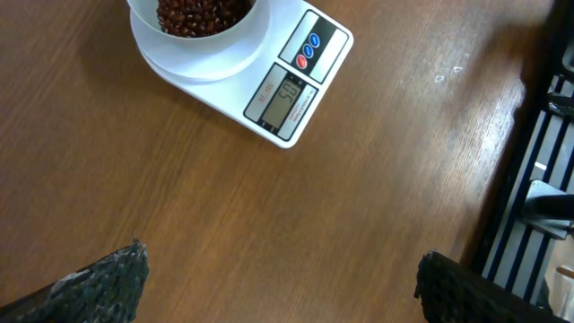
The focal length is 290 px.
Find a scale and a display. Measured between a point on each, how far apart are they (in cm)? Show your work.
Scale: pixel (257, 70), depth ≈ 30.5 cm
Display: pixel (282, 103), depth ≈ 30.6 cm
Offset in the image plane ≈ 4.3 cm
Depth offset = 30.6 - 30.5 = 0.1 cm
Total distance = sqrt(offset in the image plane^2 + depth offset^2) = sqrt(4.3^2 + 0.1^2) = 4.3 cm
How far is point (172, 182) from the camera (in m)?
0.307
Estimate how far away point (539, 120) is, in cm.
32.0
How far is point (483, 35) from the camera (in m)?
0.351
